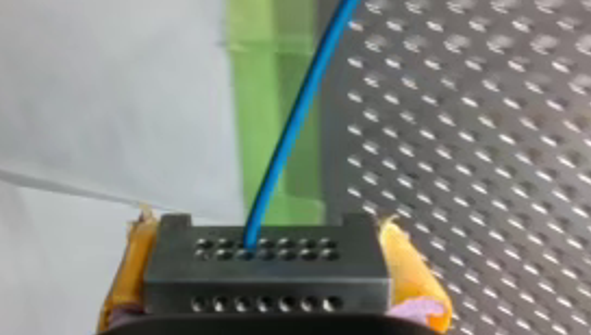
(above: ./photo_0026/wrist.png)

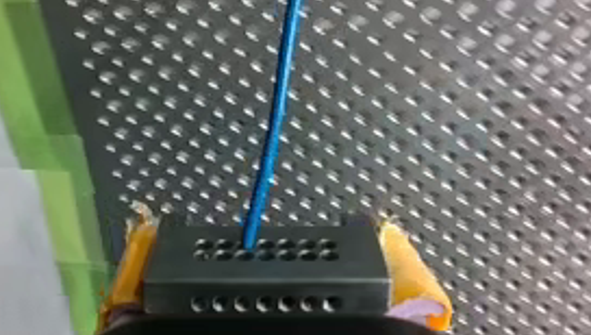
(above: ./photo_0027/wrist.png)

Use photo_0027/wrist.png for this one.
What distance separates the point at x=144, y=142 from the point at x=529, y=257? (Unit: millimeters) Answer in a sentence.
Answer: Between the point at x=144, y=142 and the point at x=529, y=257, the distance is 265 mm.
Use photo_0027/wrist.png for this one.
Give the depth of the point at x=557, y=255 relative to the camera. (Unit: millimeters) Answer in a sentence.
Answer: The estimated depth of the point at x=557, y=255 from the camera is 439 mm.
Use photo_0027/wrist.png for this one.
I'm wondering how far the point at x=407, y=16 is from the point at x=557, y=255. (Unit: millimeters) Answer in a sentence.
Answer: The segment joining the point at x=557, y=255 and the point at x=407, y=16 has a length of 189 mm.
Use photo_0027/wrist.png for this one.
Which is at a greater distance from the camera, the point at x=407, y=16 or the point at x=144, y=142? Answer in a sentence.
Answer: Checking the point at x=407, y=16 against the point at x=144, y=142, the farther from the camera turns out to be the point at x=144, y=142.
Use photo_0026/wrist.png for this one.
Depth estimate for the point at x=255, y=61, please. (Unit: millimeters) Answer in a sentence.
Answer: From the lens, the point at x=255, y=61 is about 367 mm away.
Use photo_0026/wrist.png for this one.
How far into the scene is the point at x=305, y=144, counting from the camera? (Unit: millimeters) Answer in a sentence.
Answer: The depth of the point at x=305, y=144 is 383 mm.
